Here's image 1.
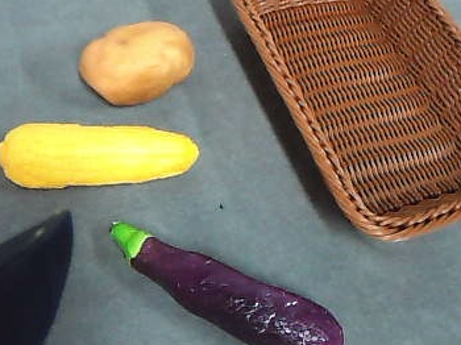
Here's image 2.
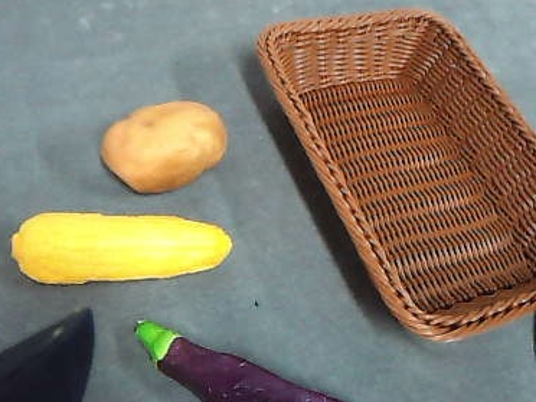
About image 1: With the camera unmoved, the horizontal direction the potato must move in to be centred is right.
